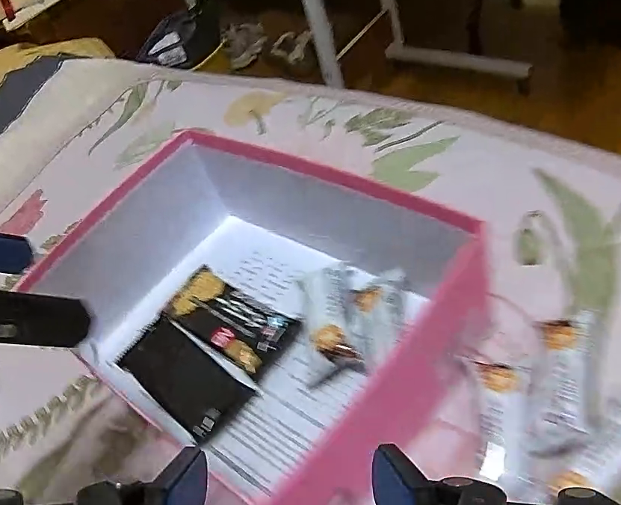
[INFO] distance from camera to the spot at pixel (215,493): 35.4 cm
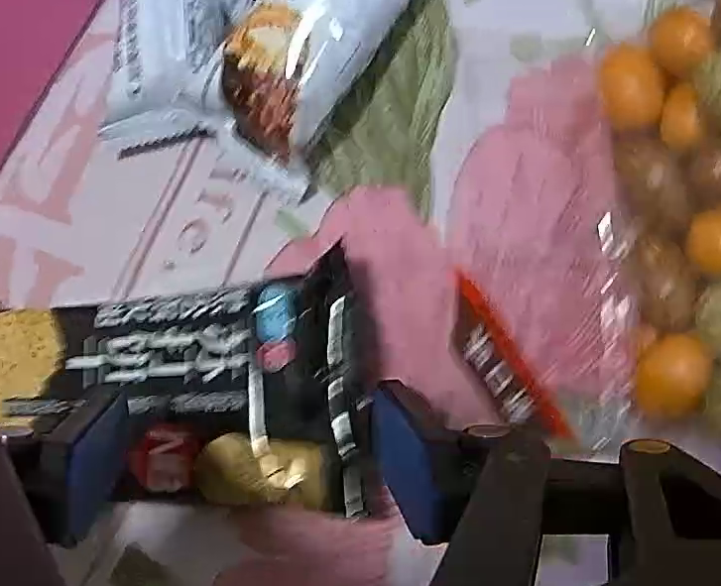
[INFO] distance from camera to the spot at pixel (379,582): 15.5 cm
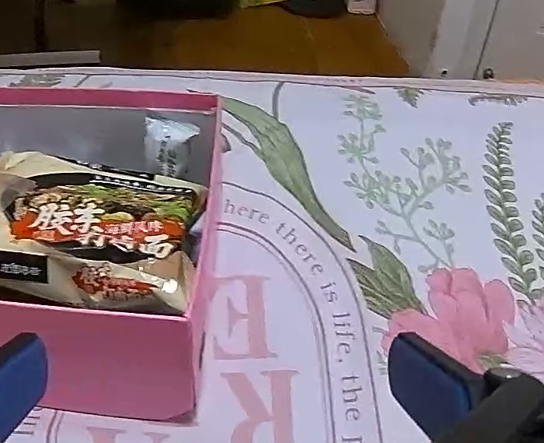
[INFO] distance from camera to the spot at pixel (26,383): 11.7 cm
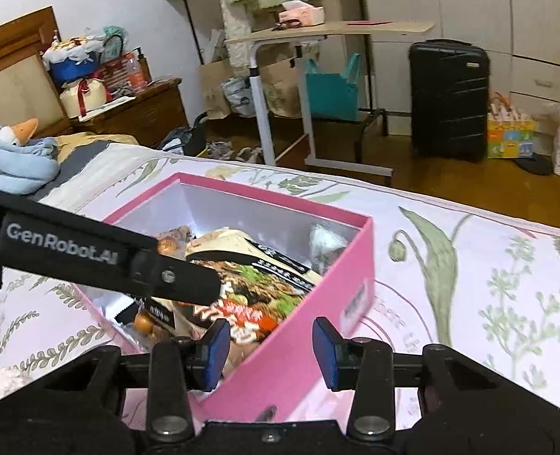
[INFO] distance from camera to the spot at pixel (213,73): 168.9 cm
